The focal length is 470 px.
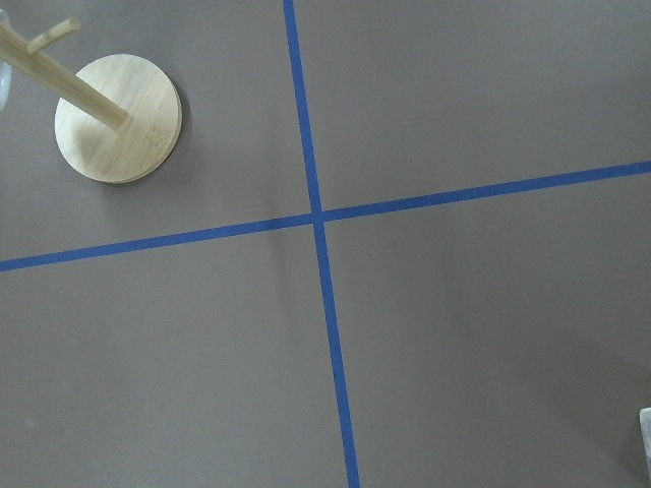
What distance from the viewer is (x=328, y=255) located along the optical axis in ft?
1.433

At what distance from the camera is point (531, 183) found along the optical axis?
16.64 inches

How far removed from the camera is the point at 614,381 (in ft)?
1.314

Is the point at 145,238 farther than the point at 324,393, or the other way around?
the point at 145,238

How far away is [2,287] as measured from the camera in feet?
1.540

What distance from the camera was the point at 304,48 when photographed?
0.457 meters

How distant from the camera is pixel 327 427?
0.423 meters

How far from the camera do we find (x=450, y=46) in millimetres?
442

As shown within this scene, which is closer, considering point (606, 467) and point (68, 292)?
point (606, 467)

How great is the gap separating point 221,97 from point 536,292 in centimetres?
34.5

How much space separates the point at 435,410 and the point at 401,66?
31.5 cm

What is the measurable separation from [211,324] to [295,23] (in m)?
0.301

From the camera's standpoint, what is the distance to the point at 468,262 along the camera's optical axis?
0.422m

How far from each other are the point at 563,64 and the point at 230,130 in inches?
12.35

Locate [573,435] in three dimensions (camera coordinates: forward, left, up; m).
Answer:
(0.400, -0.210, -0.160)

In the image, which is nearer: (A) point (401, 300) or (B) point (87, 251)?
(A) point (401, 300)

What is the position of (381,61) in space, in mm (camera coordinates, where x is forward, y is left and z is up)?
(448, -53, 175)

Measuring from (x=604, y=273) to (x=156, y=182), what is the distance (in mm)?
419

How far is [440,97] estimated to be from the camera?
0.438 meters

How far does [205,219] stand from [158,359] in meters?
0.140

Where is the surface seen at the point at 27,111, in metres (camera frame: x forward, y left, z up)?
(0.484, 0.306, 0.139)
